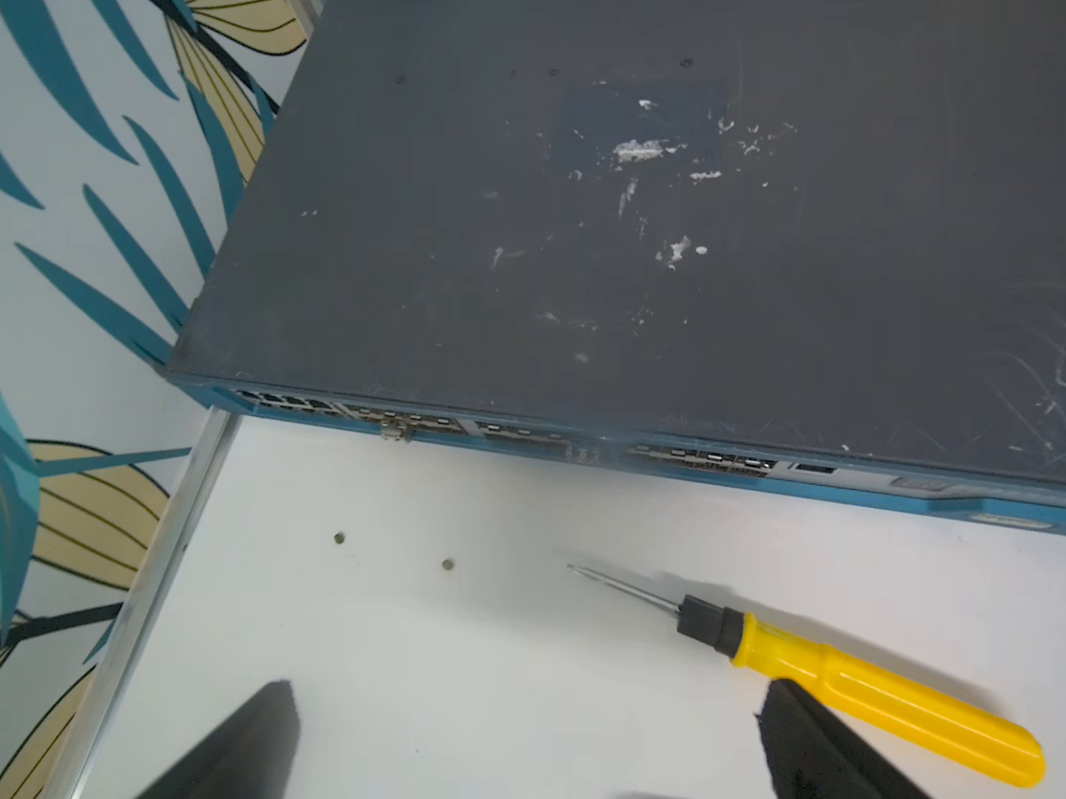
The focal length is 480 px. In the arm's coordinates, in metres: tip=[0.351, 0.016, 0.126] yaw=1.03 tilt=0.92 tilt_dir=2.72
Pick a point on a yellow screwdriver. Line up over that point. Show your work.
Yellow screwdriver: at (882, 705)
Going straight down, the gripper lands at: (568, 683)
Gap right in the image ≈ 0.107 m
Gap up in the image ≈ -0.006 m
Image right, in the arm's axes = (cos(yaw), sin(yaw)) = (cos(1.03), sin(1.03)) = (0.515, 0.857)
Image up, in the arm's axes = (-sin(yaw), cos(yaw)) = (-0.857, 0.515)
Move = gap right × image right + gap up × image up = 0.107 × (0.515, 0.857) + (-0.006) × (-0.857, 0.515) = (0.060, 0.089) m
Goal = tip + move = (0.351, 0.016) + (0.060, 0.089) = (0.411, 0.105) m
Distance to move = √(0.060² + 0.089²) = 0.107 m
Lined up to begin with (within 0.02 m)? 0.107 ≥ 0.02, so no
